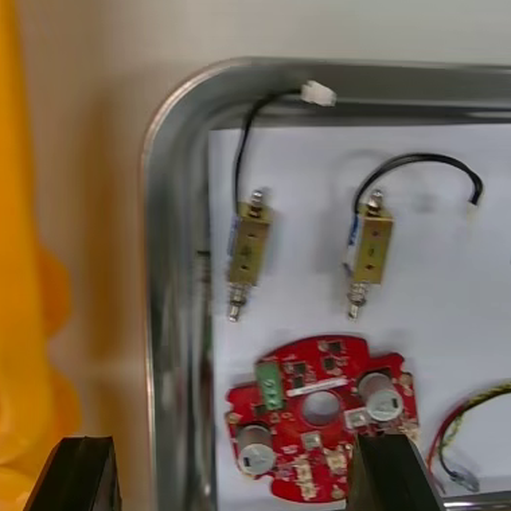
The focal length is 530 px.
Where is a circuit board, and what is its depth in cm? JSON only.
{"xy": [301, 418], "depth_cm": 25.1}
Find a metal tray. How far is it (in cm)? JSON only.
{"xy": [174, 158], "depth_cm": 18.3}
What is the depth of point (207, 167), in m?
0.21
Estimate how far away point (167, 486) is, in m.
0.24
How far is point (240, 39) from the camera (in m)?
0.20
